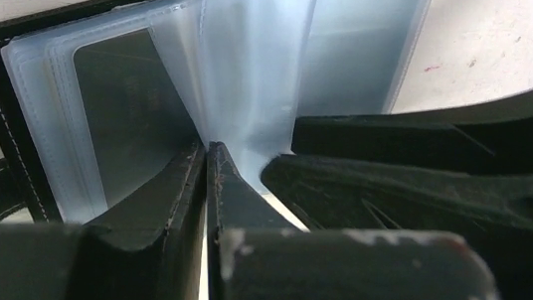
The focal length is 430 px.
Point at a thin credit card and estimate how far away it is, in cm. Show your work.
Location: (143, 129)
Edge pixels: (89, 128), (182, 102)
Span in pixels = sqrt((182 - 89)^2 + (128 - 102)^2) = 97 px
Real span ≈ 3.1 cm
Distance from the camera = focal length * real span / span in pixels = 430 * 3.1 / 97 = 13.7 cm
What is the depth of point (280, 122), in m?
0.164
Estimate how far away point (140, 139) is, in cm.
14.5
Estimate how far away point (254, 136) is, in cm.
16.2
